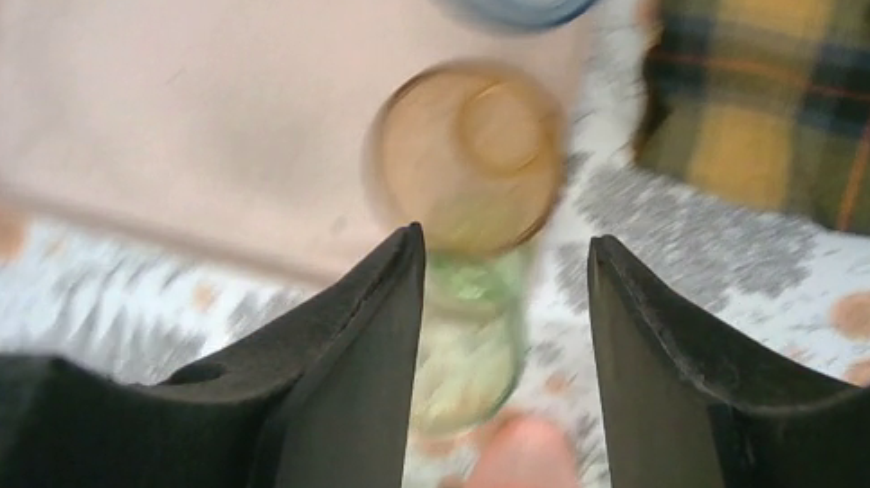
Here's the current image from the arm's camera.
1. Which is nearer the gripper: the plaid shirt at 867,51, or the pale pink tray at 211,9?
plaid shirt
